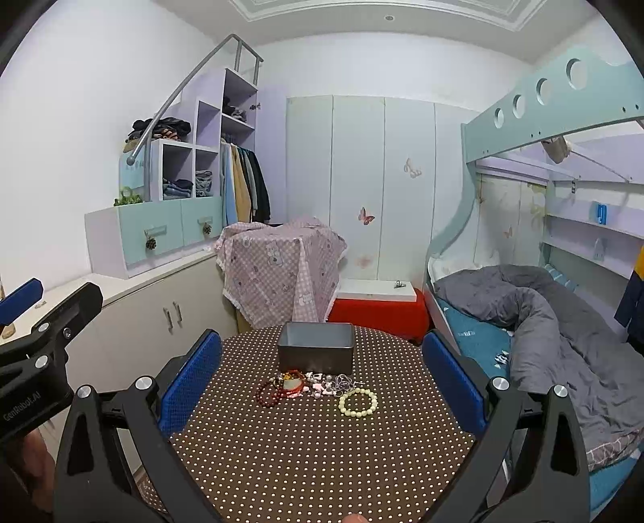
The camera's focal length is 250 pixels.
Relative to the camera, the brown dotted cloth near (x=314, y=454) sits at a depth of twenty-seven centimetres.
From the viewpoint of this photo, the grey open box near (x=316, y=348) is forty-three centimetres away.
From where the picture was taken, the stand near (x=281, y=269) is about one hundred twenty-four centimetres away.
